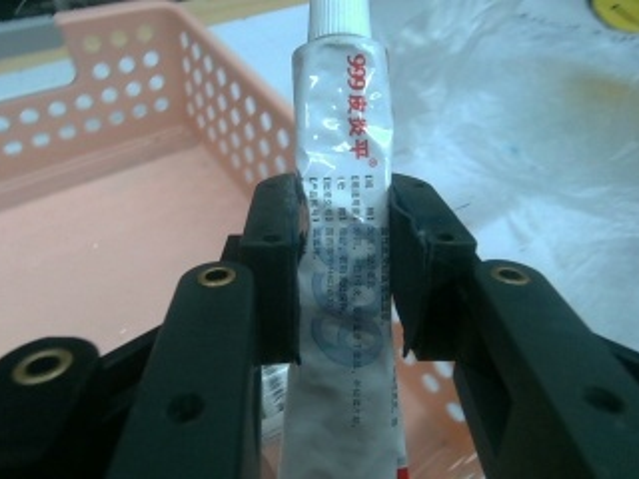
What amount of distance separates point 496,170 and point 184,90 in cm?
22.1

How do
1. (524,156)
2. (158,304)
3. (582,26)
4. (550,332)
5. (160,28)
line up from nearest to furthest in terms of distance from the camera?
(550,332)
(158,304)
(160,28)
(524,156)
(582,26)

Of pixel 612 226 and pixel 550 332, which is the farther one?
pixel 612 226

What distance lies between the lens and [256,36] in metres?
0.395

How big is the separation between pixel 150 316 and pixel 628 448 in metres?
0.206

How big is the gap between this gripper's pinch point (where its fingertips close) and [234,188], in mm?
176

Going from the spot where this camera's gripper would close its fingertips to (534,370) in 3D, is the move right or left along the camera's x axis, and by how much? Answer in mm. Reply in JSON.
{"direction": "right", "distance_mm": 23}

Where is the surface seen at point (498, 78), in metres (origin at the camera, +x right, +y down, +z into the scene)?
(0.159, -0.143, 0.385)

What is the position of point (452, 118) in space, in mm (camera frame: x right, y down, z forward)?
(105, -96, 343)

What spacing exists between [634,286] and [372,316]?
0.783 feet

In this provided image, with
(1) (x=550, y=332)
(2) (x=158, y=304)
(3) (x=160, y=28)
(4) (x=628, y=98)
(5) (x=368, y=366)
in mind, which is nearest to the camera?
(1) (x=550, y=332)

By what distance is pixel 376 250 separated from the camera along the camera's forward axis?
0.096 metres

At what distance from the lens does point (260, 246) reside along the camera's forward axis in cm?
7.8

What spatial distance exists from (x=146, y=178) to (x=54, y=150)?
0.055m

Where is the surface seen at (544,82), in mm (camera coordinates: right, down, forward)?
(203, -142, 390)

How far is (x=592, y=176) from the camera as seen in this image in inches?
12.38

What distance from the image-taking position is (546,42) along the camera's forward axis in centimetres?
44.0

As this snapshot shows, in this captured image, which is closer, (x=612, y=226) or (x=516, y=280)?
(x=516, y=280)

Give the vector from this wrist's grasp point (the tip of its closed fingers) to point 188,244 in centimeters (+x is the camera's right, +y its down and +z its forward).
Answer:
(-7.8, 0.7, 13.6)

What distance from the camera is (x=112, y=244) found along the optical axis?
23.9cm

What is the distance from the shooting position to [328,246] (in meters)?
0.097

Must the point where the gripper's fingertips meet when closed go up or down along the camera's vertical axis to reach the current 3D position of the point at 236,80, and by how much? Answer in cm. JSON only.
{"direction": "up", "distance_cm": 7.6}

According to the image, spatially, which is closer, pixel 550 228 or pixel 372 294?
pixel 372 294

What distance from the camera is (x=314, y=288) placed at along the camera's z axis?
98mm

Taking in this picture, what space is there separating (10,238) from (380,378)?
232mm

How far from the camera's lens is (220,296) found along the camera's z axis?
72mm

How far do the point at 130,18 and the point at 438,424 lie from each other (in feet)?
0.871
